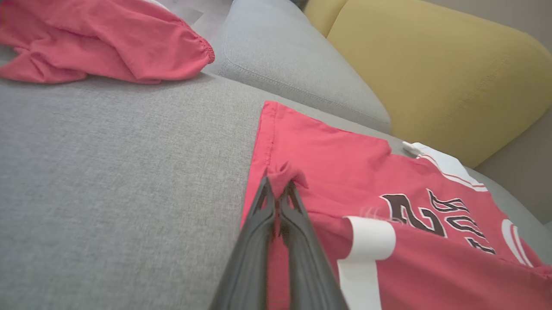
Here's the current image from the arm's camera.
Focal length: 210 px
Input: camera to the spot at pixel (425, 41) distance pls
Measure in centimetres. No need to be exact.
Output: About 65 centimetres from the camera.
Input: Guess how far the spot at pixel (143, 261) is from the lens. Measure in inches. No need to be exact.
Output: Approximately 4 inches.
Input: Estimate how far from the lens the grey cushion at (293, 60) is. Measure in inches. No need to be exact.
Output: About 22 inches.
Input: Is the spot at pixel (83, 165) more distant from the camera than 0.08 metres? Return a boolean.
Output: true
